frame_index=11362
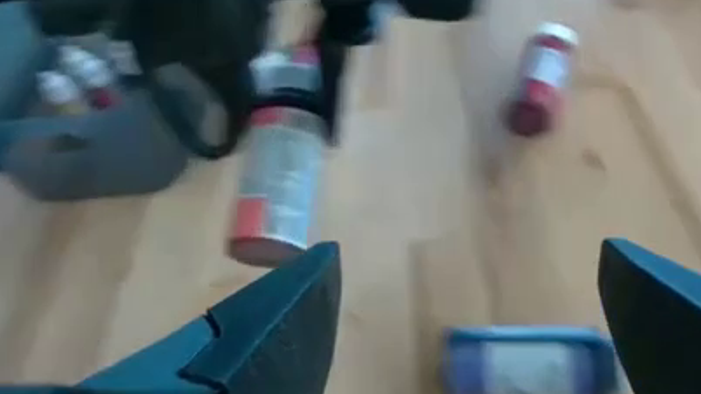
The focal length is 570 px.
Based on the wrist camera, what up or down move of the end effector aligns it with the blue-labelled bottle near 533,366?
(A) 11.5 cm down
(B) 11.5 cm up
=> A
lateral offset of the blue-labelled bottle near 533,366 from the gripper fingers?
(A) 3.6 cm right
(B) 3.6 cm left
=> A
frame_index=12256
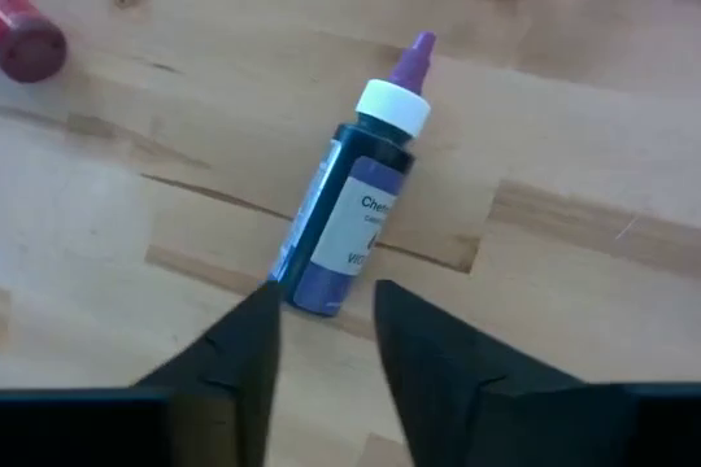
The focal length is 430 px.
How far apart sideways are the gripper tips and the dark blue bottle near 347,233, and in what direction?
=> 1.0 cm right.
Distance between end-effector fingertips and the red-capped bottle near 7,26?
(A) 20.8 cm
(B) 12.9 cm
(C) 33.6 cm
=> A
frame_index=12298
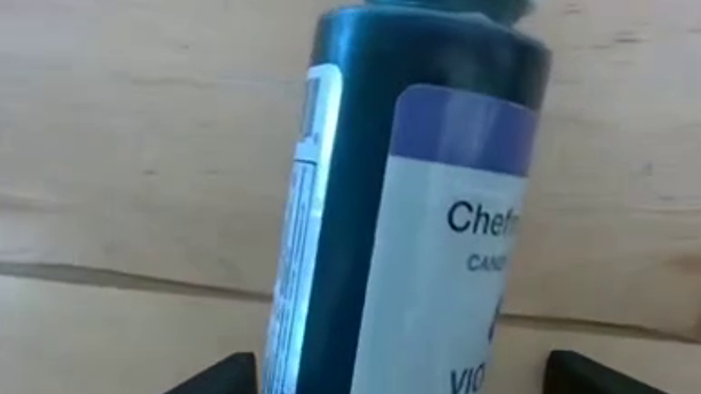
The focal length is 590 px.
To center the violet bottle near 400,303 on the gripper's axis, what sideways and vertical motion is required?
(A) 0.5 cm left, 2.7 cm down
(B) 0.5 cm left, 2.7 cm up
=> B
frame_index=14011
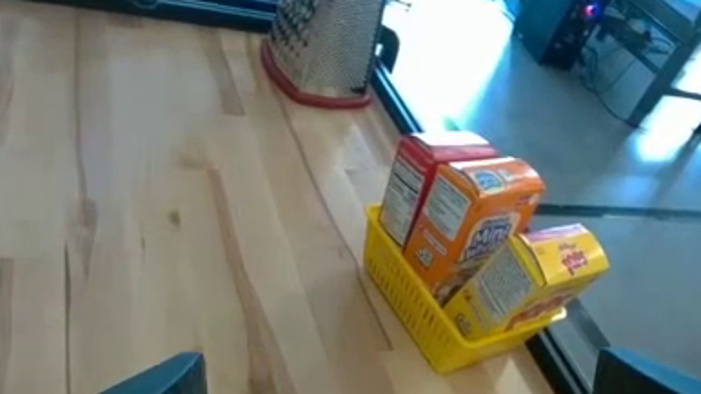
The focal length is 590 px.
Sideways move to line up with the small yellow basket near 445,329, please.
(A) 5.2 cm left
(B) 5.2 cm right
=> B
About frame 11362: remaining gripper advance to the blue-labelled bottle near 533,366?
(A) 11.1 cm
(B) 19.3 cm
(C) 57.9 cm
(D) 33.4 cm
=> A
